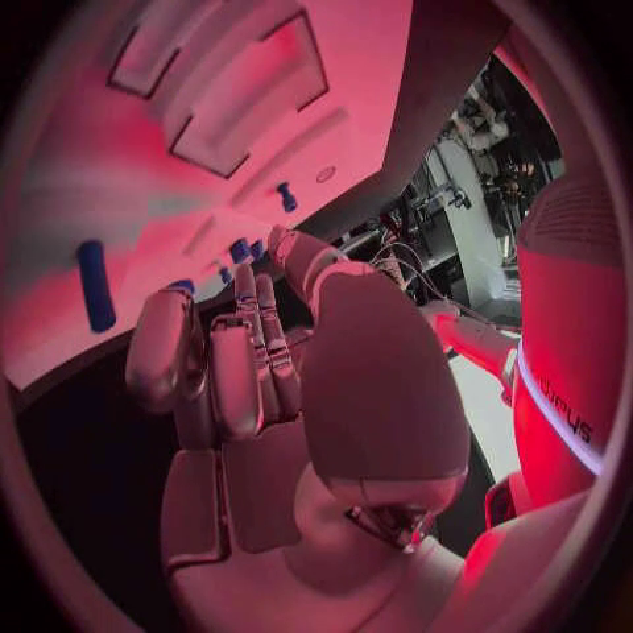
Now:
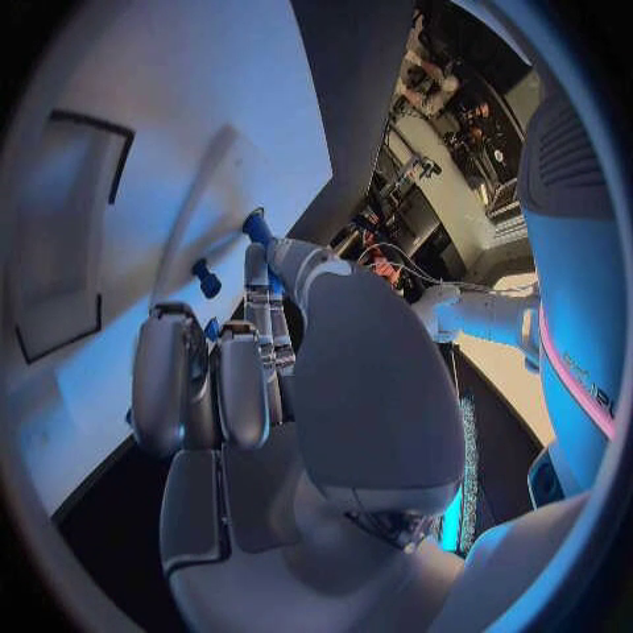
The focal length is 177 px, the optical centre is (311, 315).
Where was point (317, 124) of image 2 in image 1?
[386, 129]
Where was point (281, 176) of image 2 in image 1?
[352, 153]
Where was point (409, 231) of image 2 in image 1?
[426, 249]
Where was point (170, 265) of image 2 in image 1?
[269, 173]
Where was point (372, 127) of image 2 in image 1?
[420, 144]
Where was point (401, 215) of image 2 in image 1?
[423, 232]
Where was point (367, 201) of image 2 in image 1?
[397, 204]
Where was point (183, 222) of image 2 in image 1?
[294, 149]
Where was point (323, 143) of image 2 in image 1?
[385, 142]
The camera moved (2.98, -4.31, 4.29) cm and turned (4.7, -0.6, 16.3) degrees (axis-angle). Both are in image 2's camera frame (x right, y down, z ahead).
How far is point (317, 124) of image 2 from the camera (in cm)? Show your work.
Match in image 1: (386, 129)
Lens distortion: too large to triangulate
Estimated depth ≈ 10.4 cm
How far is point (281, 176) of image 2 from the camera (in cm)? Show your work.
Match in image 1: (352, 153)
Lens distortion: too large to triangulate
Estimated depth ≈ 12.2 cm
